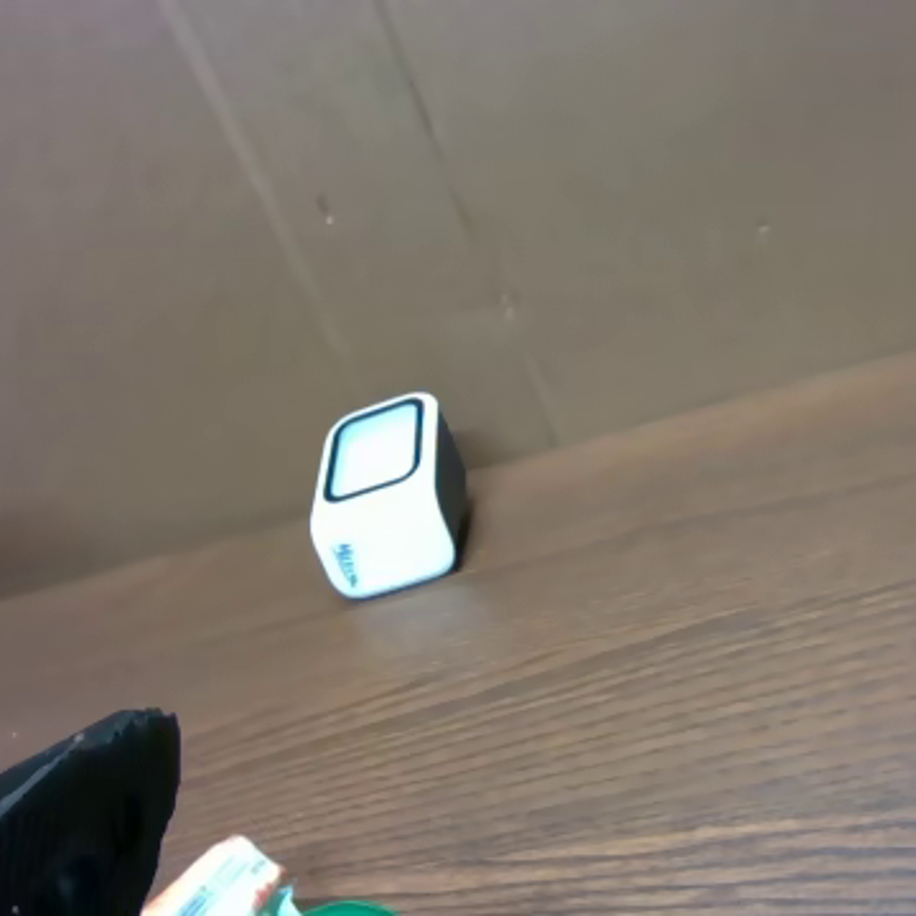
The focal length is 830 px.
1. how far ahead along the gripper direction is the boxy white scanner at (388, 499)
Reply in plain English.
Along the gripper's pointing direction, the boxy white scanner at (388, 499) lies ahead of the fingertips by 392 mm.
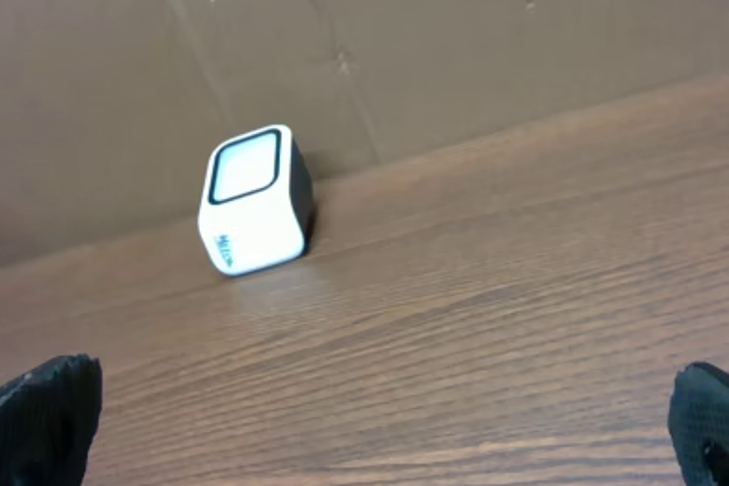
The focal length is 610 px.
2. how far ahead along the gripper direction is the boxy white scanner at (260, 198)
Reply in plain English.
Along the gripper's pointing direction, the boxy white scanner at (260, 198) lies ahead of the fingertips by 395 mm.
